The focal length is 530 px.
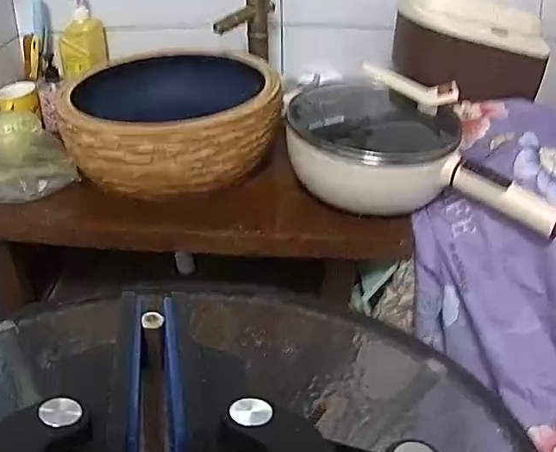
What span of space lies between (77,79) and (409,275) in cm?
67.0

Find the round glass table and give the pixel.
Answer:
(409, 391)

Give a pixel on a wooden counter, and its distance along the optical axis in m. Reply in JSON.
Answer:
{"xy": [176, 218], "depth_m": 0.800}

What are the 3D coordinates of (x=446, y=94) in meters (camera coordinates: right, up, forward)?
(0.269, 0.194, 0.783)

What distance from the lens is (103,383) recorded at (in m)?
0.088

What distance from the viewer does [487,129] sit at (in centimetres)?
82.2

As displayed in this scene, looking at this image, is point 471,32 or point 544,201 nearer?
point 544,201

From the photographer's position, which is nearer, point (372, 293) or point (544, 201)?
point (544, 201)

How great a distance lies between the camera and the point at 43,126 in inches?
37.57

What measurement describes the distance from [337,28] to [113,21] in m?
0.485

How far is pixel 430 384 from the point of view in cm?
56.7

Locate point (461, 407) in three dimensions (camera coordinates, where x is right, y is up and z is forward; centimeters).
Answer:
(21.0, -19.9, 53.8)

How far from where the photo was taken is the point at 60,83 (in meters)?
0.989

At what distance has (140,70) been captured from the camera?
0.991 metres

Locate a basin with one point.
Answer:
(171, 123)

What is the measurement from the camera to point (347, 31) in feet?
3.505

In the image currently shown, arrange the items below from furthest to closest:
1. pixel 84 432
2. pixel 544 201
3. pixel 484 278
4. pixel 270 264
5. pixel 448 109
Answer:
1. pixel 270 264
2. pixel 448 109
3. pixel 484 278
4. pixel 544 201
5. pixel 84 432

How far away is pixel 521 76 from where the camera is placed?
87.4 centimetres

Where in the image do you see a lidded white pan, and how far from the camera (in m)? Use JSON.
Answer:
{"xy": [374, 149], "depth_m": 0.738}

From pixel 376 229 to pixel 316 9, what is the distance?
0.510m

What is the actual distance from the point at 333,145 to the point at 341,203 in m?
0.095
